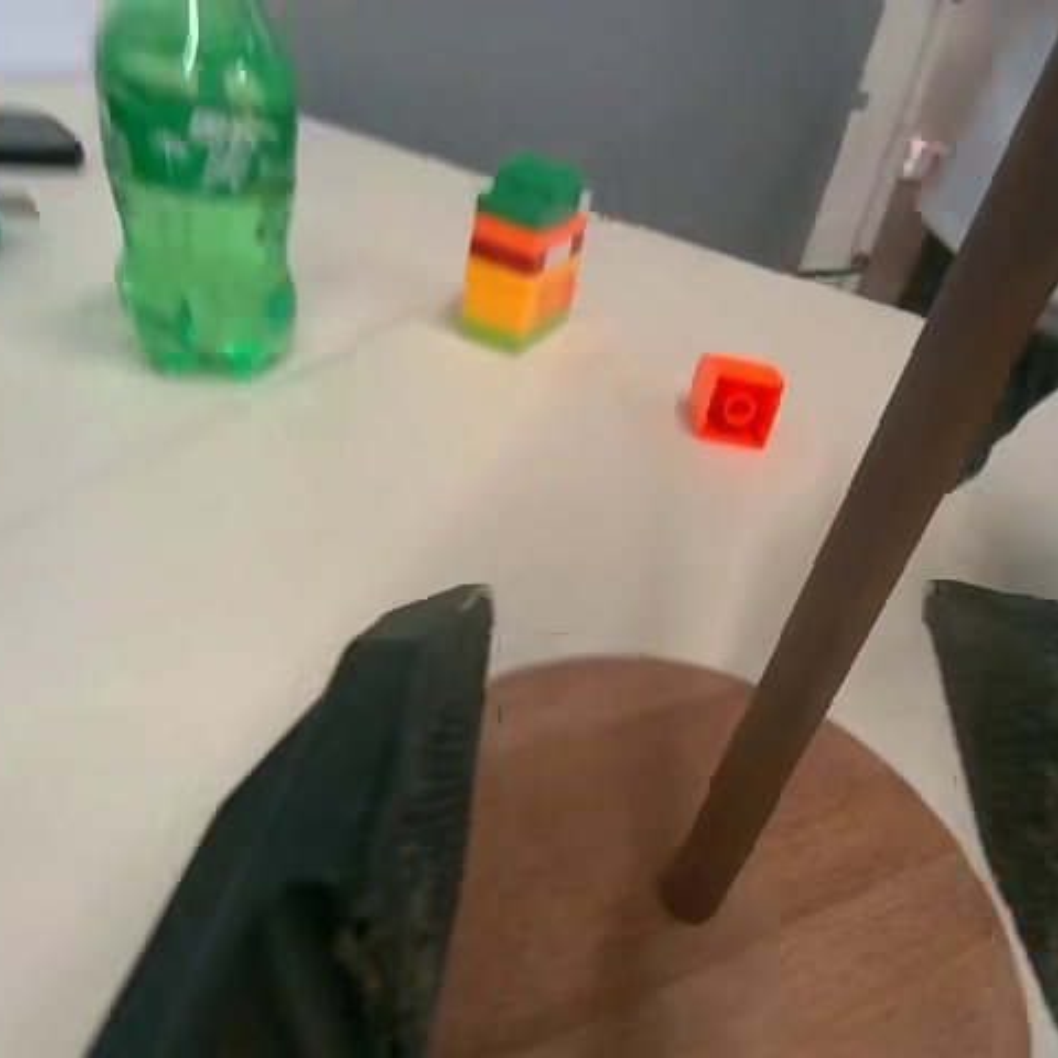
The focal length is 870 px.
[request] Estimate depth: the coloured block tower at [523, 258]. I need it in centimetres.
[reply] 37.2 cm
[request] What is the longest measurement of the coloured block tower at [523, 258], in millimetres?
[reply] 88 mm
